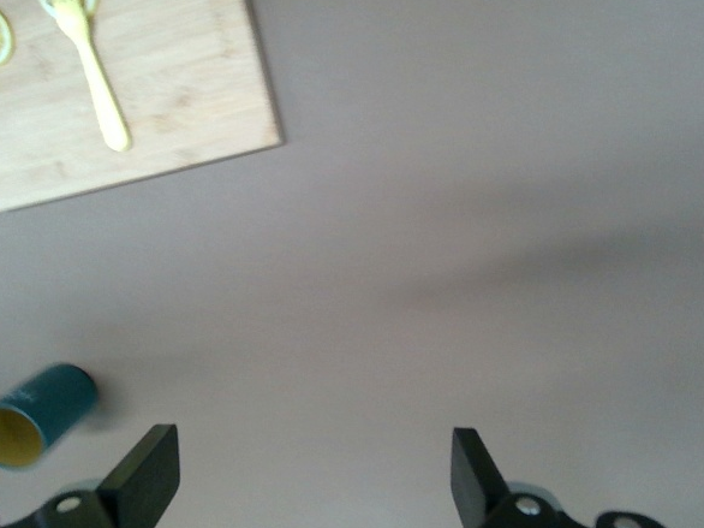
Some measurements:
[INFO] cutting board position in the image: (133, 92)
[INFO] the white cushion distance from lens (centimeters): Not in frame.
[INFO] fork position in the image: (94, 67)
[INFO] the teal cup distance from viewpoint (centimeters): 48
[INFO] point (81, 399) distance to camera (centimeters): 54
